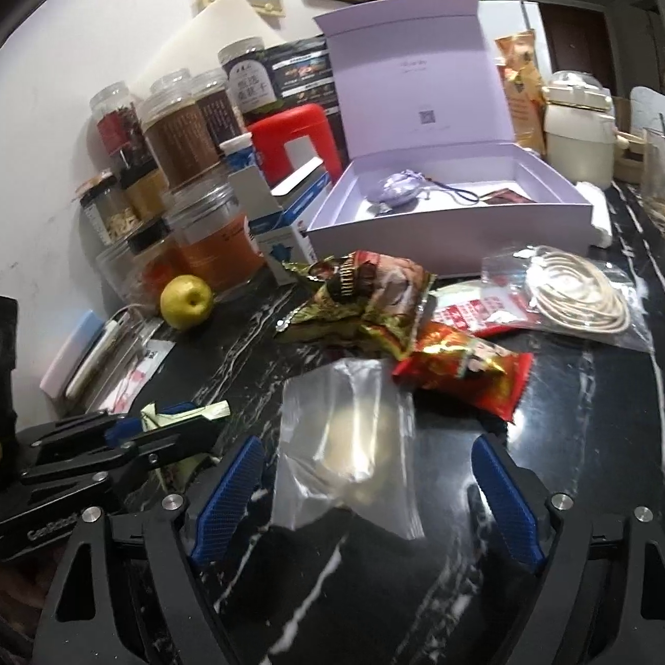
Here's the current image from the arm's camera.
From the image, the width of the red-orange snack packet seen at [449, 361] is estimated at 30 millimetres.
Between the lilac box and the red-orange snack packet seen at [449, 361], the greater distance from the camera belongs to the lilac box.
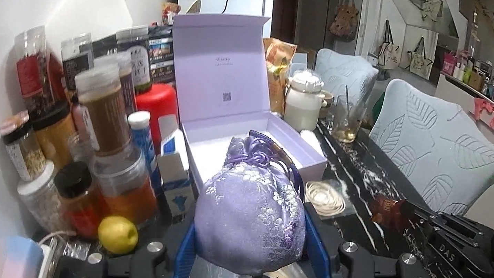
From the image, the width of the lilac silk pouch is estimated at 52 millimetres.
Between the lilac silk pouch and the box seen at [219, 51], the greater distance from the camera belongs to the box.
